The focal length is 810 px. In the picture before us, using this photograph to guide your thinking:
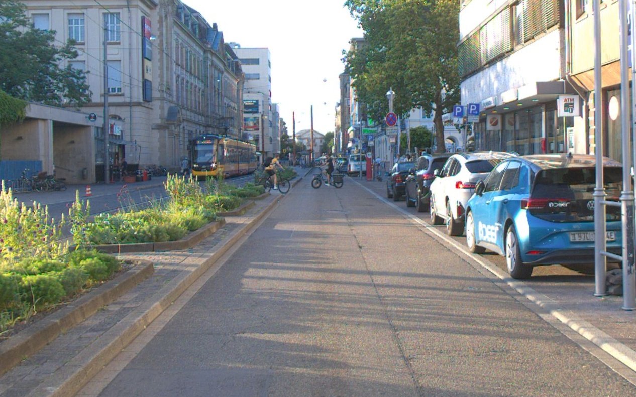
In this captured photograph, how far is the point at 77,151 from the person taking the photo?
58.7 m

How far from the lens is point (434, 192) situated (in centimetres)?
1891

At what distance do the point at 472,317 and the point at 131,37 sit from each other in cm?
7515

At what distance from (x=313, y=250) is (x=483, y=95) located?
73.4 ft

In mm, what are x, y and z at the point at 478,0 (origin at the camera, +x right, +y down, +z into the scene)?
(7047, -8326, 35209)

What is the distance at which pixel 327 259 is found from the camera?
501 inches

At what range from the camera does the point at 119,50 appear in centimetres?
7896

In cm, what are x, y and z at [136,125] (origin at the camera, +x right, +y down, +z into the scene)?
(-1756, -679, 7913)

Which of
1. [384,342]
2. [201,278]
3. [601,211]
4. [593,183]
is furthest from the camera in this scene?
[201,278]

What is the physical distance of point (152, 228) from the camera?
1313 cm

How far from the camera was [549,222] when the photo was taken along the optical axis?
9956 mm

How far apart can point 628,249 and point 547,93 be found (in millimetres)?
15460

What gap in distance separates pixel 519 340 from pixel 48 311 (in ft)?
14.1

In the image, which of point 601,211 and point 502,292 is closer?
point 601,211

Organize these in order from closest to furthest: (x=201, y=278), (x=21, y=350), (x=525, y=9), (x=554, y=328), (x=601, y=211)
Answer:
(x=21, y=350), (x=554, y=328), (x=601, y=211), (x=201, y=278), (x=525, y=9)

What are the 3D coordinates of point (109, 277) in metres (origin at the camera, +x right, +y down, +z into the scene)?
(-2.36, 0.85, 9.32)

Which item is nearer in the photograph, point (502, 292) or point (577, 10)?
point (502, 292)

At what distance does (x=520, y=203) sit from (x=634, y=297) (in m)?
2.51

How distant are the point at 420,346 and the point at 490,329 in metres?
1.01

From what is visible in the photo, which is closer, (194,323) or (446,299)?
(194,323)

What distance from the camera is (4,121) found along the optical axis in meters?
42.6

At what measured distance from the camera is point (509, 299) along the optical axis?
357 inches

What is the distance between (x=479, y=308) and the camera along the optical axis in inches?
336
